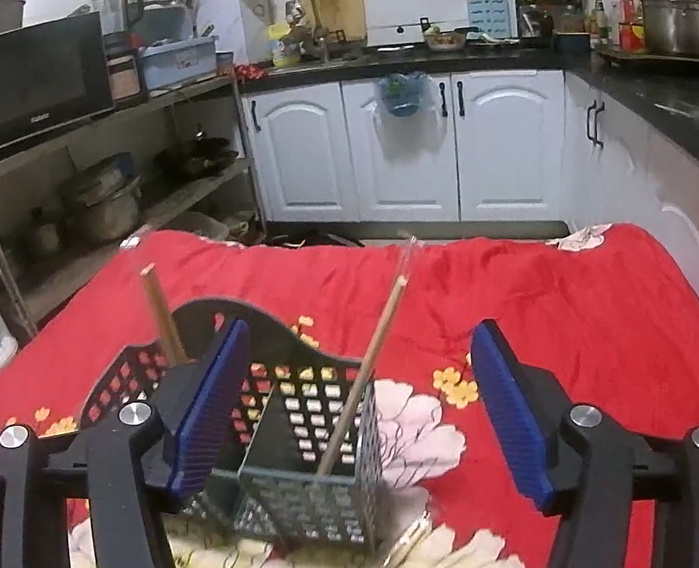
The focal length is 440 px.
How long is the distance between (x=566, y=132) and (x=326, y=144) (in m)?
0.914

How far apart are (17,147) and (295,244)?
121.2 centimetres

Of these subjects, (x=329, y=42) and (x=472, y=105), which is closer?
(x=472, y=105)

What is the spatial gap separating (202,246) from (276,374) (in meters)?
0.464

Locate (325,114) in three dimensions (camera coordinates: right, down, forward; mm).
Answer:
(-94, -640, 1592)

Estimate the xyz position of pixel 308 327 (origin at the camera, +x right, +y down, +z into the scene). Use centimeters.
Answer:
(-4.2, 4.6, 46.2)

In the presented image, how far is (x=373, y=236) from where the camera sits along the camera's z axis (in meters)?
1.841

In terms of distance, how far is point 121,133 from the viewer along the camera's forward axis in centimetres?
150.5

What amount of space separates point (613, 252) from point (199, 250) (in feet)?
1.924

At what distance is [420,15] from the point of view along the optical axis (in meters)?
1.744

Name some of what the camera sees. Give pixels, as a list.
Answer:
- dark green mesh utensil basket (306,436)

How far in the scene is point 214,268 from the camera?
609 mm

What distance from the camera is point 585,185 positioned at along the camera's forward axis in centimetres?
117.2

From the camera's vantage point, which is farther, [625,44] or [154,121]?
[154,121]

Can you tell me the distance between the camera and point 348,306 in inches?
19.04

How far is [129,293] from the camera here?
1.850 ft

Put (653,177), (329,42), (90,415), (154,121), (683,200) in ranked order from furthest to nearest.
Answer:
(329,42)
(154,121)
(653,177)
(683,200)
(90,415)

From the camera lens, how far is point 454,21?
1.713 meters
